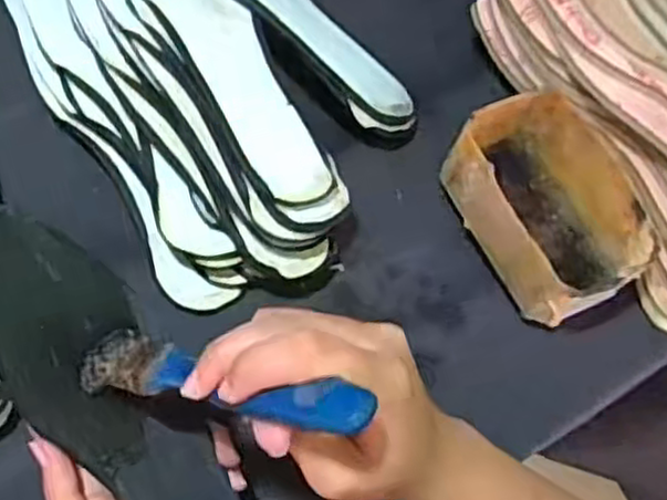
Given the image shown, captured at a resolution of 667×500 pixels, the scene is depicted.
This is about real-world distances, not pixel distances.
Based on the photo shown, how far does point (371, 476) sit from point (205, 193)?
0.749 ft

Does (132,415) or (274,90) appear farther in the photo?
(274,90)

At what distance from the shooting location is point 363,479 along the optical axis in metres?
0.29

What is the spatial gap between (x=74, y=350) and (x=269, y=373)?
13.0 cm

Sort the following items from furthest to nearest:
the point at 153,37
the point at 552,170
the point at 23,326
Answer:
the point at 552,170 > the point at 153,37 > the point at 23,326

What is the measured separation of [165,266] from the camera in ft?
1.59

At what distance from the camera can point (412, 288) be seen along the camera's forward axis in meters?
0.52

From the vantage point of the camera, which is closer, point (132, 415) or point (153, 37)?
point (132, 415)

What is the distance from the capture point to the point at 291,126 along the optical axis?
1.583ft

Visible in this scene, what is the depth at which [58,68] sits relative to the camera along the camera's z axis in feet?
1.64

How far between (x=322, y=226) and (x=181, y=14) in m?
0.16

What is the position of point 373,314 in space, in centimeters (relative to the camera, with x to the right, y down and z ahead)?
(2.4, 4.2, 50.6)

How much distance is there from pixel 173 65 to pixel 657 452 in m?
0.84

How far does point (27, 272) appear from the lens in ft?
1.12

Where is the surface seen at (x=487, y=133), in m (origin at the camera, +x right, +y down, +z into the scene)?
(0.089, -0.069, 0.492)

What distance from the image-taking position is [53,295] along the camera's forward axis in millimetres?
347

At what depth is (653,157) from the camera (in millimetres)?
502

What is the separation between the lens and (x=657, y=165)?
0.50 metres

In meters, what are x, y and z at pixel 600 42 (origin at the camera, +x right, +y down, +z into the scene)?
(0.153, -0.120, 0.497)

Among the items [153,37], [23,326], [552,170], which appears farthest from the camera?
[552,170]

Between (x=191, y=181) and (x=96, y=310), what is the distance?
134 millimetres

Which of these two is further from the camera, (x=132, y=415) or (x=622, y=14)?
(x=622, y=14)
